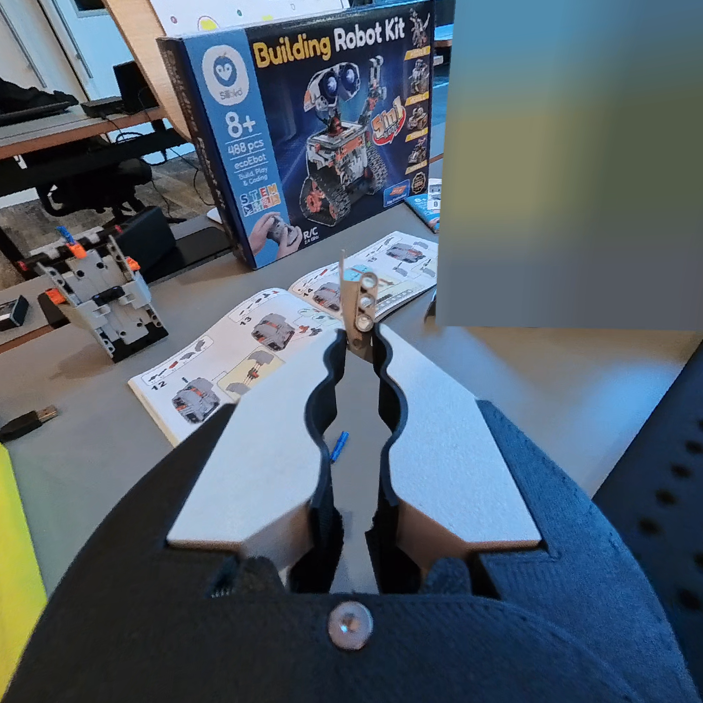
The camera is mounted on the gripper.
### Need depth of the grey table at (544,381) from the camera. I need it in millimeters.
around 285 mm

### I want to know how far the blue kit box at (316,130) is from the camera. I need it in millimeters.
around 442 mm

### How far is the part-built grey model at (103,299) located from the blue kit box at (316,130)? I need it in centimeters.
around 29 cm

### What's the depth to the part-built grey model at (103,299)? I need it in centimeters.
around 33 cm

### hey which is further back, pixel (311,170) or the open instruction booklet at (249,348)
pixel (311,170)

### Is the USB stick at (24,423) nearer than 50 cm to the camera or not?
yes

